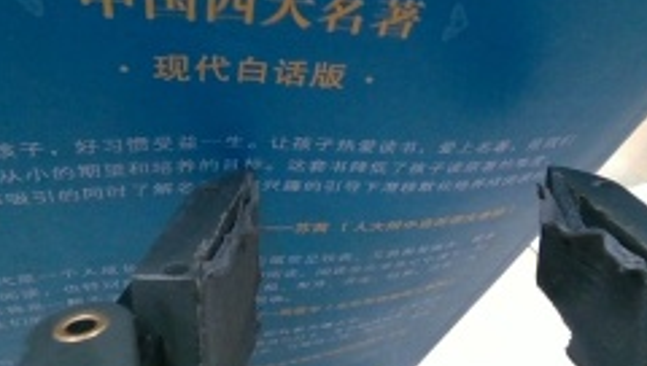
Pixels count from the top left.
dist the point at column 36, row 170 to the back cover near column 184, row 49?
3.5 centimetres.
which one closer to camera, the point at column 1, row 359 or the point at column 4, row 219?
The point at column 4, row 219.
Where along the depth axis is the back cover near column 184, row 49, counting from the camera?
9.0 centimetres.
